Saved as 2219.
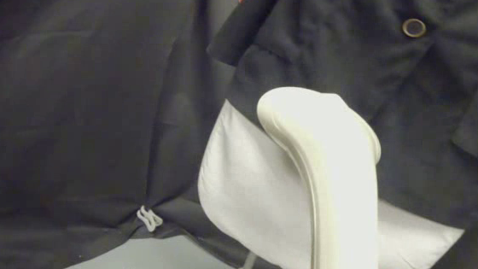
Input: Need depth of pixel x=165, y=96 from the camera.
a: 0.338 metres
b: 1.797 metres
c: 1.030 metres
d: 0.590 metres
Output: c: 1.030 metres
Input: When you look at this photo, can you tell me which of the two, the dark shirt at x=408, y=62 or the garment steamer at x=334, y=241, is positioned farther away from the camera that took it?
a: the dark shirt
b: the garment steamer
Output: a: the dark shirt
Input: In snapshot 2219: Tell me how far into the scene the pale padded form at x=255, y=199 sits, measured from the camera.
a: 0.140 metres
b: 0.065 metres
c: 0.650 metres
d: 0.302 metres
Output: d: 0.302 metres
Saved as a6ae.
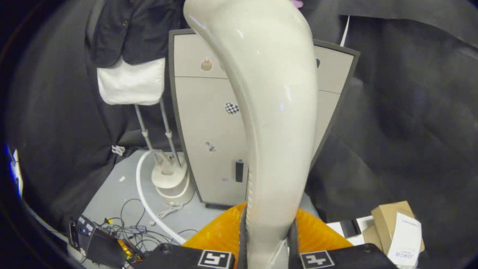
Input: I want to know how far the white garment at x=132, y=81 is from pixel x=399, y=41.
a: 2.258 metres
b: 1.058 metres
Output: b: 1.058 metres
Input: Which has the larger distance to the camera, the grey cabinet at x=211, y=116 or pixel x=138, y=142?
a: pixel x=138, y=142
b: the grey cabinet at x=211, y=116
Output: a: pixel x=138, y=142
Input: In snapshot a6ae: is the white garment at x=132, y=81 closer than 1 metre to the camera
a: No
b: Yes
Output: b: Yes
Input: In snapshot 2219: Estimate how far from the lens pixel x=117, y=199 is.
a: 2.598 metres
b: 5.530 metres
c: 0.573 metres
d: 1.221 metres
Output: d: 1.221 metres
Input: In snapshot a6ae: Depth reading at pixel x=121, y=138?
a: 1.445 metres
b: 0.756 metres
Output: a: 1.445 metres
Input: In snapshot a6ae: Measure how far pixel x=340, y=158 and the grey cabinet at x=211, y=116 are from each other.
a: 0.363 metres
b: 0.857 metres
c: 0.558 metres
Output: b: 0.857 metres
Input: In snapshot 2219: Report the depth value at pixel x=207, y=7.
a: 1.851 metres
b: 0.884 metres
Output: b: 0.884 metres
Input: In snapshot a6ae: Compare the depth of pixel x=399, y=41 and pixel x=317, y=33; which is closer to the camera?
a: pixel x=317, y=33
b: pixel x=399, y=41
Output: b: pixel x=399, y=41
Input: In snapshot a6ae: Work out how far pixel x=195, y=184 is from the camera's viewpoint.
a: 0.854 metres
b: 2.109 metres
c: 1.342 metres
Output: a: 0.854 metres
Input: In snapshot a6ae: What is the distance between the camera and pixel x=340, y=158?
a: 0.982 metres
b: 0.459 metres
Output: a: 0.982 metres
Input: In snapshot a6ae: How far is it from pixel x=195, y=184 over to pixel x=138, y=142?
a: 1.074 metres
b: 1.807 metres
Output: a: 1.074 metres
